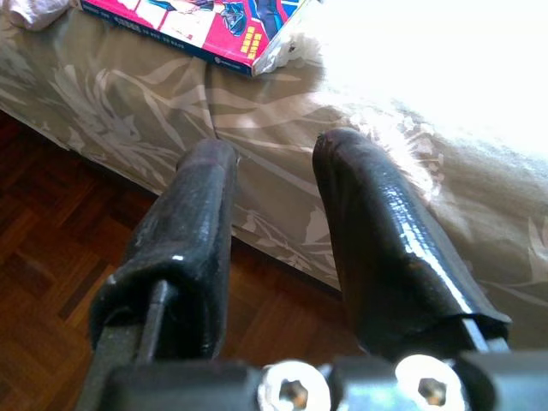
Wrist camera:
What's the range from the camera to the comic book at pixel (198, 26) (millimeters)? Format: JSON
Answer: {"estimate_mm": 291}
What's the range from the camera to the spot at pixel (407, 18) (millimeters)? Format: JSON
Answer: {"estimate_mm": 291}
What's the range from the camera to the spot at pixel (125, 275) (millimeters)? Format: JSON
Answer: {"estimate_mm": 64}
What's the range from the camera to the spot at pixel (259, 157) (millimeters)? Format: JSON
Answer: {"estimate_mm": 291}
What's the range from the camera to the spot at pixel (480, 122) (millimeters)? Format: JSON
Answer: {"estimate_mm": 243}
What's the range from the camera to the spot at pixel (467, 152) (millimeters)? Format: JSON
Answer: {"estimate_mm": 239}
